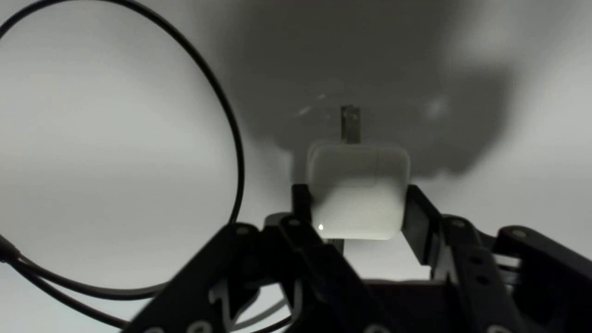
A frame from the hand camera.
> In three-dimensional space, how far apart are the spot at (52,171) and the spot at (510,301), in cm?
It's about 25.8 cm.
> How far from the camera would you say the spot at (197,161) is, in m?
Roughly 0.206 m from the viewpoint.
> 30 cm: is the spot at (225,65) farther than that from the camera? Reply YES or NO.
NO.
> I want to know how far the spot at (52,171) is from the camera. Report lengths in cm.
Its depth is about 22.4 cm.
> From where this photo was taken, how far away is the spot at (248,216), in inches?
The camera is 8.1 in from the spot at (248,216).
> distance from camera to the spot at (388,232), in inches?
Depth: 6.2 in.
